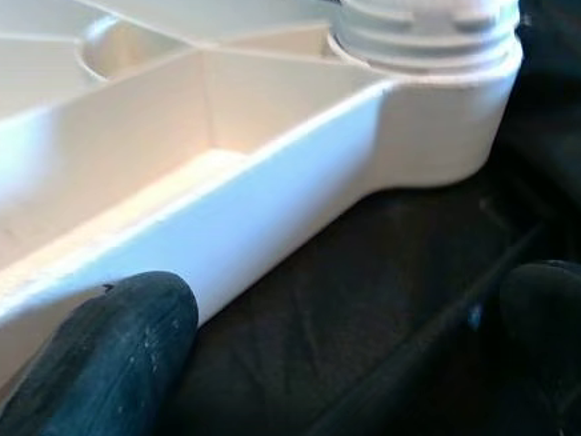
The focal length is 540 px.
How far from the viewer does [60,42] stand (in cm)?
15.2

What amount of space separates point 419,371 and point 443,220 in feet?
0.164

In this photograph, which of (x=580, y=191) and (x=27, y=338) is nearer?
(x=27, y=338)

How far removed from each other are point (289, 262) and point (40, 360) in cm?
6.6

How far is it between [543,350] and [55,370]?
0.072 m

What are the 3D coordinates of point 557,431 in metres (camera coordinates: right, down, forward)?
(0.046, 0.037, 0.089)

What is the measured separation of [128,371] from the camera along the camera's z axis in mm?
71

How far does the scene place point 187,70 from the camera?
146mm

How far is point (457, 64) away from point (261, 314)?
73mm

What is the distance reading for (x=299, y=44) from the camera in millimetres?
146

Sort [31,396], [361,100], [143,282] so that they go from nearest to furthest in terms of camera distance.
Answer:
1. [31,396]
2. [143,282]
3. [361,100]

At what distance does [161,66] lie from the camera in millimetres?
142

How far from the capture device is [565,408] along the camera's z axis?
0.256 feet

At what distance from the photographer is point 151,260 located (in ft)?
0.309

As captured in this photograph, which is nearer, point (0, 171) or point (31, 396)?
point (31, 396)

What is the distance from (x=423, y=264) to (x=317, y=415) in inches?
1.78

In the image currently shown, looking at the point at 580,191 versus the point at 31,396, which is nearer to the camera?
the point at 31,396

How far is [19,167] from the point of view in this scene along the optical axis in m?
0.122

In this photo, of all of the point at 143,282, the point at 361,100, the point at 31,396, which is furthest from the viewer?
the point at 361,100

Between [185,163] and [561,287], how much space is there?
0.105 meters

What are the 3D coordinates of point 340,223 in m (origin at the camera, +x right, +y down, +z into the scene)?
(0.013, 0.001, 0.134)

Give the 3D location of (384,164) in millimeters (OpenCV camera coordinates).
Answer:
(24, -14, 137)

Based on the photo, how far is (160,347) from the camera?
0.265ft
